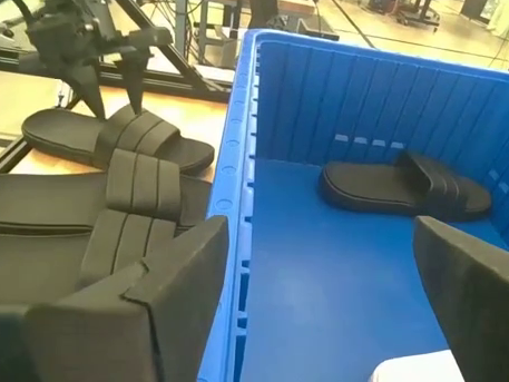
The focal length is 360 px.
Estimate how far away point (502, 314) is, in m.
0.071
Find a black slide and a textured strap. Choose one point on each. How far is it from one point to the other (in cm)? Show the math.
Black slide: pixel (413, 187), depth ≈ 53.2 cm
Textured strap: pixel (142, 133), depth ≈ 49.3 cm
Offset across the image ≈ 39.4 cm
Depth offset = 53.2 − 49.3 = 3.9 cm
Total distance = √(offset across the image² + depth offset²) = √(39.4² + 3.9²) = 39.6 cm
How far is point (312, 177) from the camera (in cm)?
56.9
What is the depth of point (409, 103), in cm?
54.3
